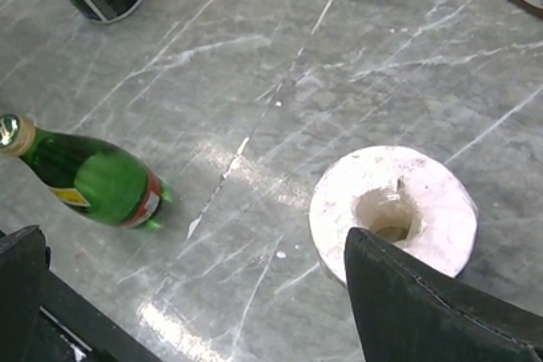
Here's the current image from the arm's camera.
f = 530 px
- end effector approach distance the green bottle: 18.2 cm
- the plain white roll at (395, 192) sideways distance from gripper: right: 11.9 cm
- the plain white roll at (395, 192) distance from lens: 32.7 cm
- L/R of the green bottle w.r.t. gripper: left
